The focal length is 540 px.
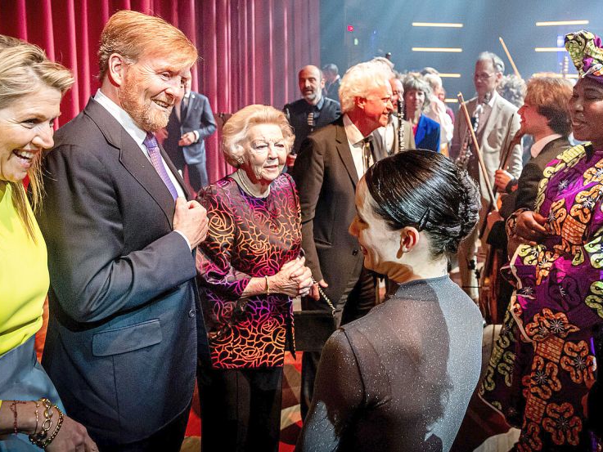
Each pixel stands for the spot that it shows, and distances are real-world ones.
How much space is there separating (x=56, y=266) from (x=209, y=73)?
6.56 m

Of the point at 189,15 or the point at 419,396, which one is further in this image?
the point at 189,15

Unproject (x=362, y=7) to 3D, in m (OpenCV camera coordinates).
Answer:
(1.66, -5.99, 14.89)

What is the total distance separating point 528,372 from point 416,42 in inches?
570

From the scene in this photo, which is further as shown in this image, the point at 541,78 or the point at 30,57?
the point at 541,78

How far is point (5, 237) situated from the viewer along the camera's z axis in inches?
46.0

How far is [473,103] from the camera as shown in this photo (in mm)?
5350

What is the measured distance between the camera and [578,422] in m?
1.96

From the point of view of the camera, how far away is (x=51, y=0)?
3866 millimetres

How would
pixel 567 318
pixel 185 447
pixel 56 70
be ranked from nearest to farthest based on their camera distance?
pixel 56 70, pixel 567 318, pixel 185 447

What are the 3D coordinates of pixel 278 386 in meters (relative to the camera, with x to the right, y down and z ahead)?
(-0.09, 0.62, 2.11)

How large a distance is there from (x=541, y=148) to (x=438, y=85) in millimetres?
4324

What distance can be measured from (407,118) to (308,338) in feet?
12.1

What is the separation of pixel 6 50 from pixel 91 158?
315mm

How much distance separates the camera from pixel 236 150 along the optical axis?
6.88 ft

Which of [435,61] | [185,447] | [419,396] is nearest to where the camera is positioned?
[419,396]

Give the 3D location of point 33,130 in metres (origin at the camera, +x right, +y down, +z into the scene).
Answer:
(-0.59, -0.21, 1.19)

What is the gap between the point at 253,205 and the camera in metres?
2.05

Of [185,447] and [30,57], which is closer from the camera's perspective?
[30,57]

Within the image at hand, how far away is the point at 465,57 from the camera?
14950 mm

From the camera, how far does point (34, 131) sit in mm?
1196

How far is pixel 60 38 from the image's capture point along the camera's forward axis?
4038mm

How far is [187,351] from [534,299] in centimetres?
126
